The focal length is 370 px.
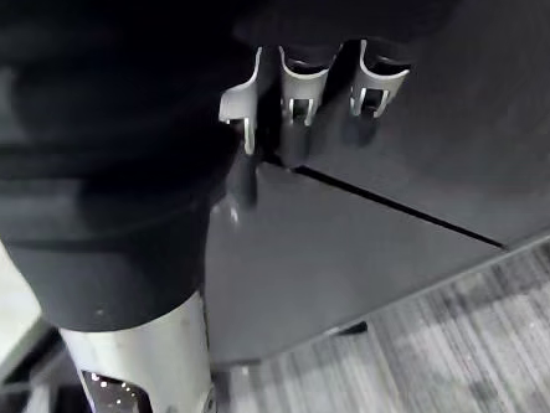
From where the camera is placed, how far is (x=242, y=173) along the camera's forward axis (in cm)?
16.5

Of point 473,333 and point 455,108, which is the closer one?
point 455,108

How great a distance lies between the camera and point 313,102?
0.431ft

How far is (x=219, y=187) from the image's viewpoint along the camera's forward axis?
7.0cm

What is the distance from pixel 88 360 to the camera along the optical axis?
0.067 m

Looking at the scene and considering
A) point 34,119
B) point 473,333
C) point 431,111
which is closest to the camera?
point 34,119

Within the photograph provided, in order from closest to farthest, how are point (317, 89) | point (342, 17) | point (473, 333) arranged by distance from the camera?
point (342, 17) < point (317, 89) < point (473, 333)

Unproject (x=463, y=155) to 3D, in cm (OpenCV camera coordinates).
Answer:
(9.2, -2.5, 19.6)

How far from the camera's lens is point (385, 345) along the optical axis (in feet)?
2.451

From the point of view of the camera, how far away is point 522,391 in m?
0.580

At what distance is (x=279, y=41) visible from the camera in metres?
0.067

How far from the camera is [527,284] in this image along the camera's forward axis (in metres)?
0.605

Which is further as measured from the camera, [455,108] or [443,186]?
[443,186]

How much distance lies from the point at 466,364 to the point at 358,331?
208 mm

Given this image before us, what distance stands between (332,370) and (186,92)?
85.9 centimetres

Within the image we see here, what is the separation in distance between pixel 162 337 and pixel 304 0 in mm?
61

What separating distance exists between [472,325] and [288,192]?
23.38 inches

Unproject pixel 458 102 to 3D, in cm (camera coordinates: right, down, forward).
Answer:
(7.3, -4.2, 16.0)

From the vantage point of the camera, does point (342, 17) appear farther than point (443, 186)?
No

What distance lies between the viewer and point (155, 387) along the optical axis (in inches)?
2.80

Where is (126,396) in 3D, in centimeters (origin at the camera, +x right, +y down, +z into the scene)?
(-3.0, 3.8, 7.0)

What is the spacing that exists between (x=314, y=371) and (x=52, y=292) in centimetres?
87.0

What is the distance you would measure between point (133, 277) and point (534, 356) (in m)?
0.694
